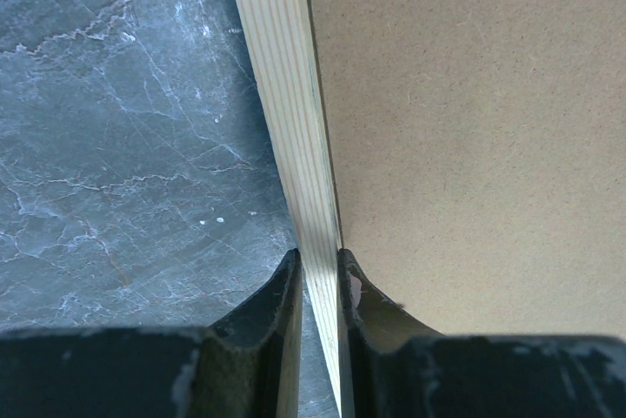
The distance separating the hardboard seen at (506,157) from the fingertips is 8.2 cm.
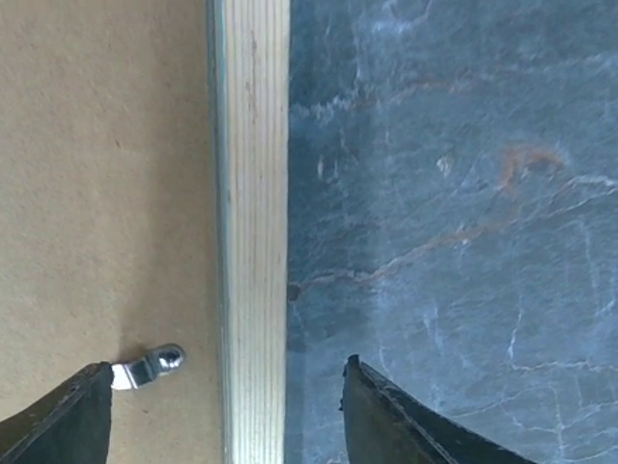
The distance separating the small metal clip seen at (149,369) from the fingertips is 2.8 cm.
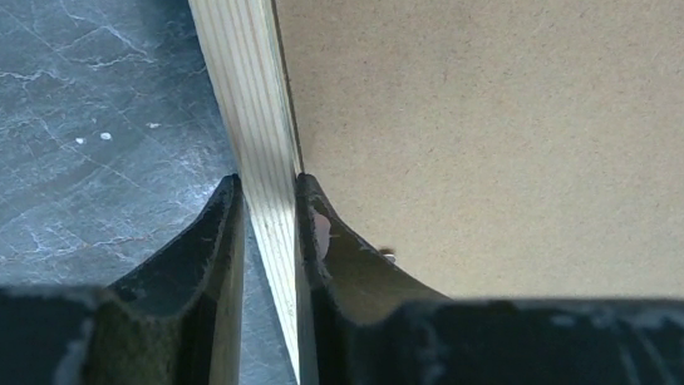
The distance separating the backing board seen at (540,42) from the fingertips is 8.1 cm.
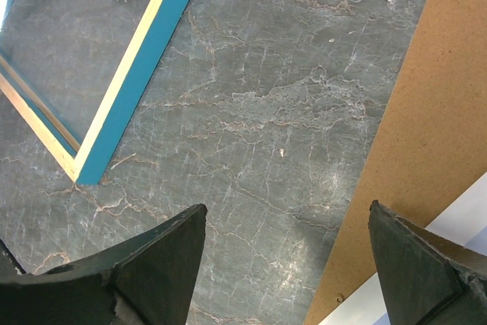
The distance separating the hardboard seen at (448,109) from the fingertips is 9.3 cm.
